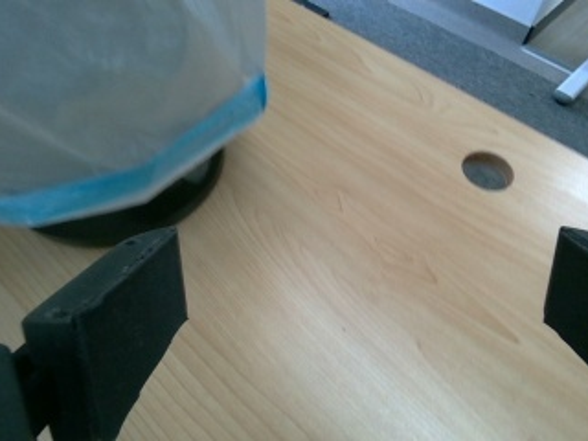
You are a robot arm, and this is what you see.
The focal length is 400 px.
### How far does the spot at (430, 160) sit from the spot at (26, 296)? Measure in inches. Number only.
14.0

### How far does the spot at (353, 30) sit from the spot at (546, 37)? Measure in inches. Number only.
30.8

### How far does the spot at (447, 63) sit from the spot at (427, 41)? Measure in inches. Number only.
5.9

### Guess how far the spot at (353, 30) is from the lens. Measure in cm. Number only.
157.2

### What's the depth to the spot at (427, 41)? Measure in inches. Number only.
59.9

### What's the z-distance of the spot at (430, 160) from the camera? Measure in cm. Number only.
37.6

